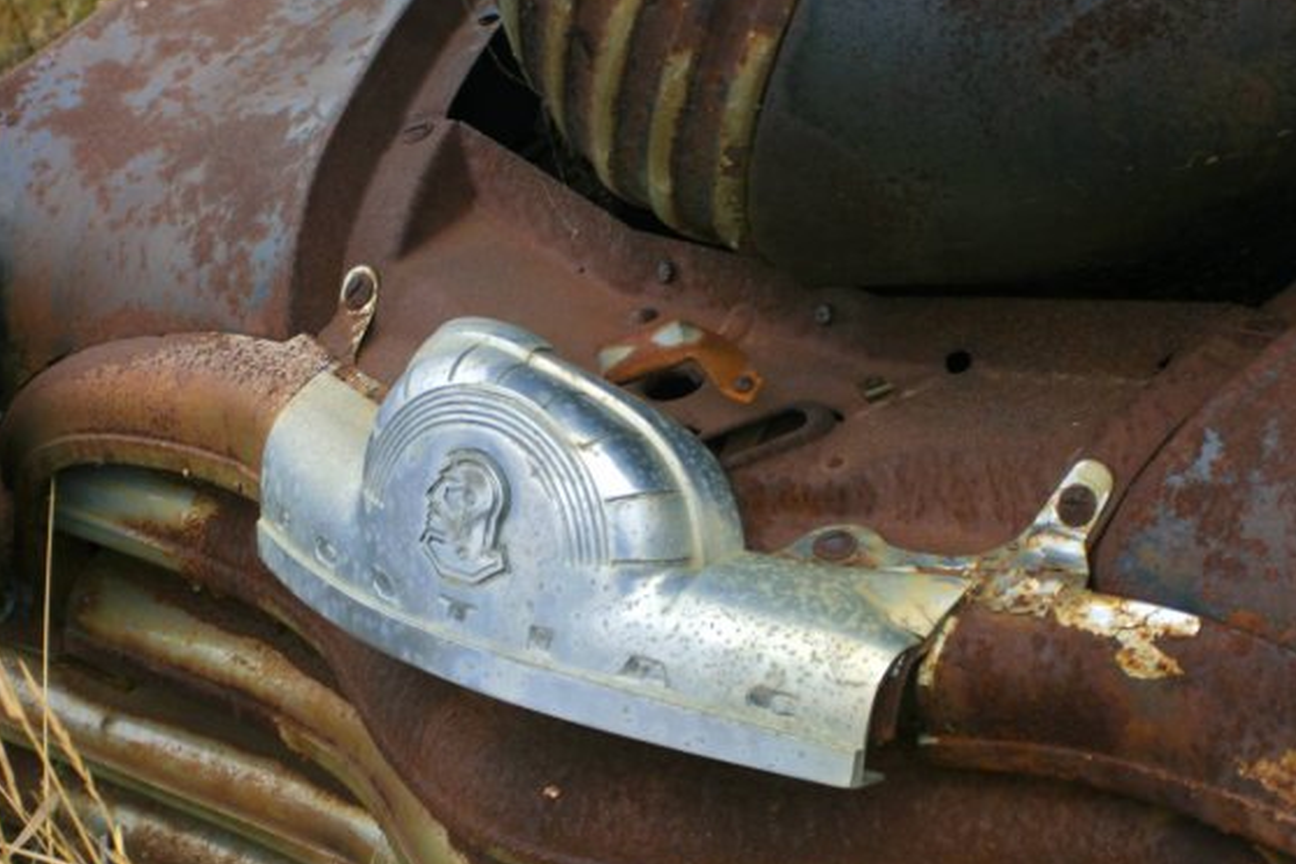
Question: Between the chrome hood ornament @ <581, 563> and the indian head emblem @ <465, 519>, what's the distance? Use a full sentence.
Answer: The direct distance between the chrome hood ornament @ <581, 563> and the indian head emblem @ <465, 519> works out to 0.08 metres.

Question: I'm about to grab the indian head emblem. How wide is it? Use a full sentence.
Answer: The real width of the indian head emblem is roughly 0.04 metres.

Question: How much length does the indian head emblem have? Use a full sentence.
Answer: At full length, the indian head emblem measures close to 0.07 metres.

